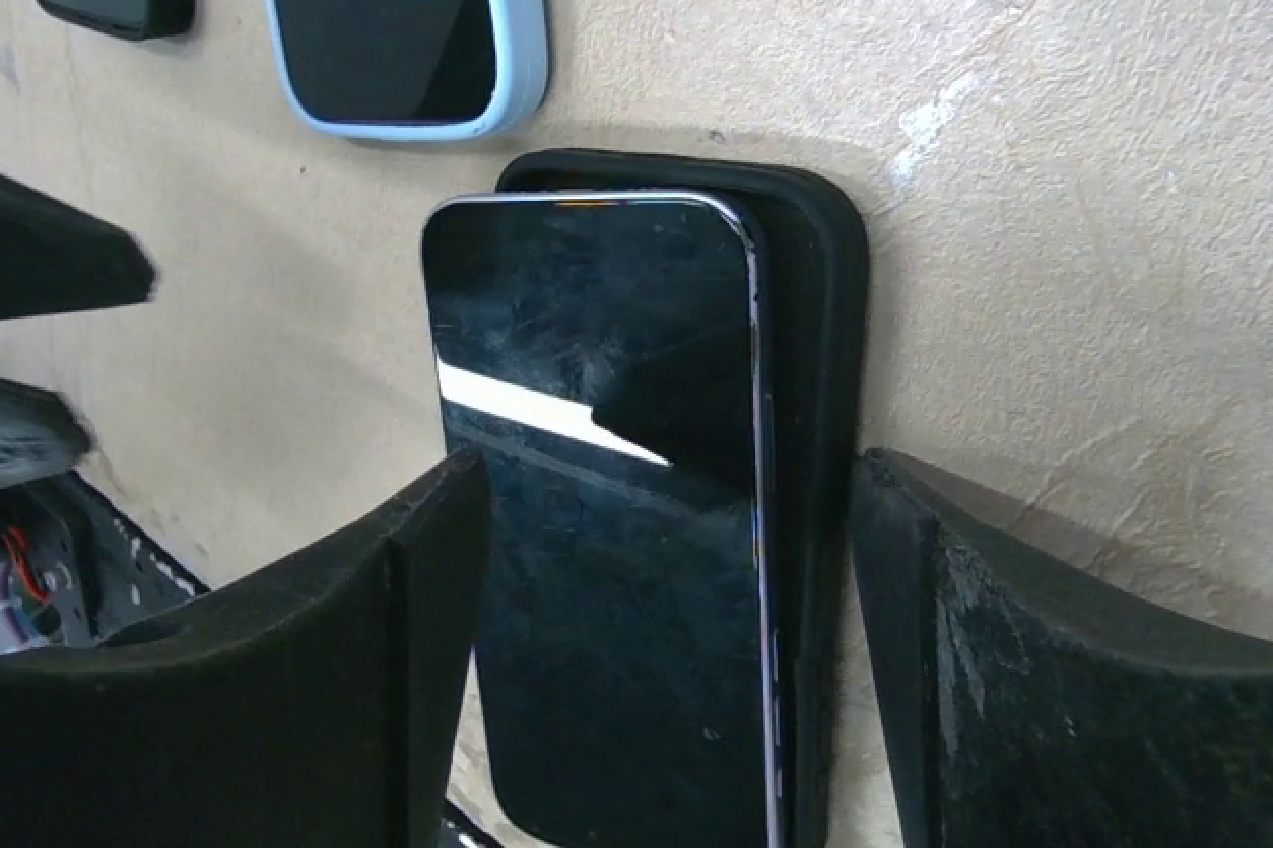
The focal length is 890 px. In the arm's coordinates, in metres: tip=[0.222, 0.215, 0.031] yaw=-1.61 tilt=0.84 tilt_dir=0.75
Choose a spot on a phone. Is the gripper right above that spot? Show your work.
Phone: at (614, 544)
Where the gripper would land: (669, 464)
Gap right in the picture ≈ -0.012 m
Gap up in the picture ≈ -0.019 m
Picture right, in the arm's axes = (cos(yaw), sin(yaw)) = (cos(-1.61), sin(-1.61)) = (-0.039, -0.999)
Picture up, in the arm's axes = (-sin(yaw), cos(yaw)) = (0.999, -0.039)
Move = gap right * picture right + gap up * picture up = -0.012 * (-0.039, -0.999) + (-0.019) * (0.999, -0.039) = (-0.019, 0.013) m
Target = tip + move = (0.222, 0.215) + (-0.019, 0.013) = (0.203, 0.228) m
Distance to move = sqrt((-0.019)^2 + 0.013^2) = 0.023 m
Lined up (within 0.02 m)? 0.023 >= 0.02, so no
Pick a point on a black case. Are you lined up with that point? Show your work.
Black case: at (811, 483)
Where the gripper would land: (669, 464)
Gap right in the picture ≈ 0.023 m
Gap up in the picture ≈ 0.001 m
Picture right, in the arm's axes = (cos(yaw), sin(yaw)) = (cos(-1.61), sin(-1.61)) = (-0.039, -0.999)
Picture up, in the arm's axes = (-sin(yaw), cos(yaw)) = (0.999, -0.039)
Move = gap right * picture right + gap up * picture up = 0.023 * (-0.039, -0.999) + 0.001 * (0.999, -0.039) = (0.000, -0.023) m
Target = tip + move = (0.222, 0.215) + (0.000, -0.023) = (0.222, 0.192) m
Distance to move = sqrt(0.000^2 + (-0.023)^2) = 0.023 m
Lined up (within 0.02 m)? 0.023 >= 0.02, so no
